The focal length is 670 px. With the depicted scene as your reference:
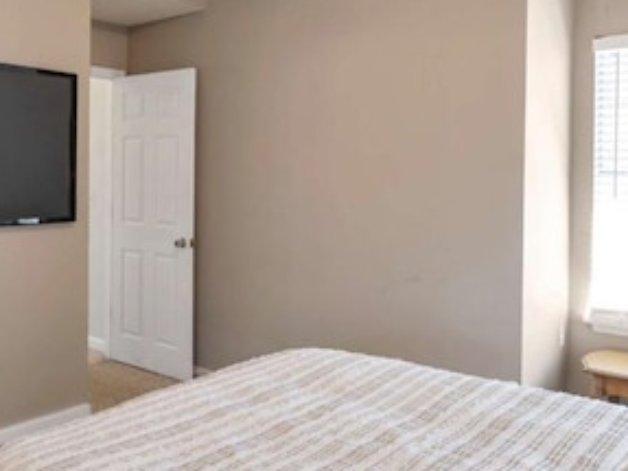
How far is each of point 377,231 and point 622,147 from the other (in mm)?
1354

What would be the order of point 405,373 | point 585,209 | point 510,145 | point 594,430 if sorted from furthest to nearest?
point 585,209 → point 510,145 → point 405,373 → point 594,430

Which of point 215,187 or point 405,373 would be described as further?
point 215,187

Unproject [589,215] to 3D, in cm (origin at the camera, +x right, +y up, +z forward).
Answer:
(143, 13, 397)

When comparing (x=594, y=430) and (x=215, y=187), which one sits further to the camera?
(x=215, y=187)

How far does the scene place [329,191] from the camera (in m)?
3.83

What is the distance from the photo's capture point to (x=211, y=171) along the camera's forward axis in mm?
4291

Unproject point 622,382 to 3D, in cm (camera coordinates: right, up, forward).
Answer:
(140, -67, 360)

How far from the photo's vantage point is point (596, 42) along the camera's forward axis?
3870mm

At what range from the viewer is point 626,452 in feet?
6.22

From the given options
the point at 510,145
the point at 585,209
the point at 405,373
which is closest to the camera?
the point at 405,373

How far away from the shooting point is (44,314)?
10.8 ft

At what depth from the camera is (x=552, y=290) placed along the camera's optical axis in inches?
148

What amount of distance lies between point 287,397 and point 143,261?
2701 millimetres

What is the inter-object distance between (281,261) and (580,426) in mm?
2219

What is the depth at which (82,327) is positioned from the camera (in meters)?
3.52

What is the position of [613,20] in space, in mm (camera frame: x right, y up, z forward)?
(1545, 1155, 3842)

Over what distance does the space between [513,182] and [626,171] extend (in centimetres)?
90

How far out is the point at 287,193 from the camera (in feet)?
13.1

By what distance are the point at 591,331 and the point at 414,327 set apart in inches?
40.4

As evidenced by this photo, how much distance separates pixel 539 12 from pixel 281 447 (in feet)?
8.40

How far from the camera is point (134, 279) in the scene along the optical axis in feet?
15.1

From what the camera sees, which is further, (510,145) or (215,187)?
(215,187)
